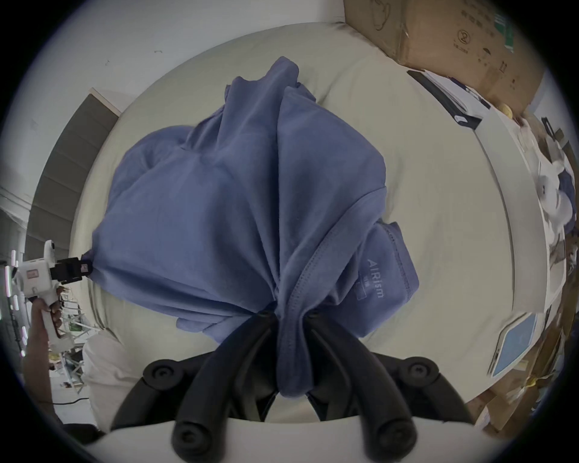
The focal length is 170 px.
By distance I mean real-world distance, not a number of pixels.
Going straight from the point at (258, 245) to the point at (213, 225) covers 4.9 cm.
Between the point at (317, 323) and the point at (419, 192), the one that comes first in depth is the point at (317, 323).
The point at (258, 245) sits 14.8 cm from the camera.
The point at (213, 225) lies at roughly 15.4 cm from the camera.
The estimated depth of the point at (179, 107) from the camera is 26.0 cm.
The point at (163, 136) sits 21.1 cm from the camera.
